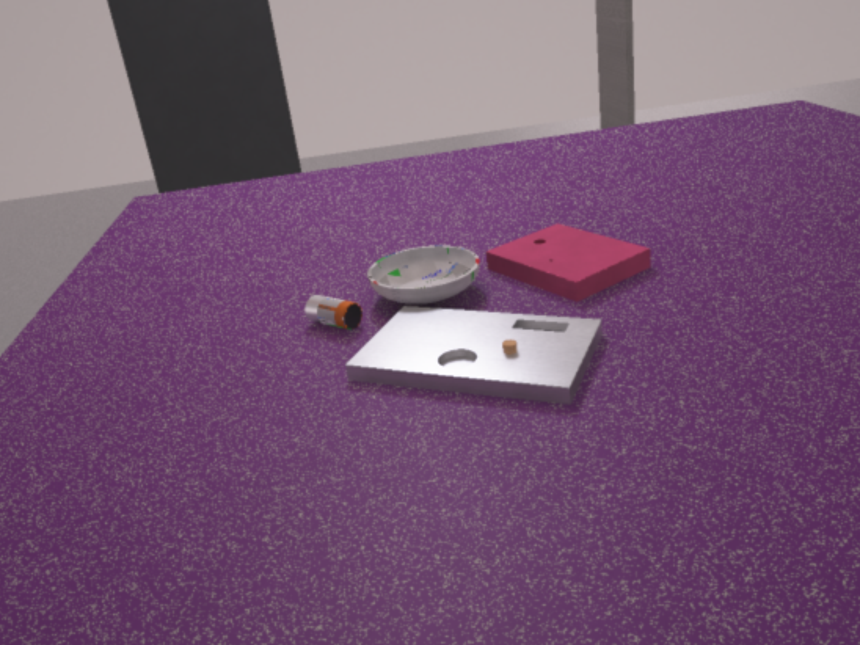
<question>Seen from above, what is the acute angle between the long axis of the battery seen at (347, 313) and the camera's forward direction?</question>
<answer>About 50 deg.</answer>
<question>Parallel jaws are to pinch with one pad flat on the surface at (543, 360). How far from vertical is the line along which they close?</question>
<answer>About 0 deg.</answer>
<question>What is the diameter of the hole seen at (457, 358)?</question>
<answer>About 0.03 m.</answer>
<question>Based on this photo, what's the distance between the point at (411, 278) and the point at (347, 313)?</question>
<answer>About 0.11 m.</answer>
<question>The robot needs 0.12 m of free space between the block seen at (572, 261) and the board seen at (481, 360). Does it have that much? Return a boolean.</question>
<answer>False</answer>
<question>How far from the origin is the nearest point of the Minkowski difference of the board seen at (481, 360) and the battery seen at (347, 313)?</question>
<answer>About 0.04 m.</answer>
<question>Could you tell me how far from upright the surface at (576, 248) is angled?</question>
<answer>About 90 deg.</answer>
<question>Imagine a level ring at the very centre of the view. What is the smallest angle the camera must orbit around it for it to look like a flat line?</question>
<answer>About 26 deg.</answer>
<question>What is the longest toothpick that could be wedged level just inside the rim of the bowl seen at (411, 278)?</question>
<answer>About 0.11 m.</answer>
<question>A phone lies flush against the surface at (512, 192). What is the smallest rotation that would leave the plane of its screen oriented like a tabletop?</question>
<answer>About 0 deg.</answer>
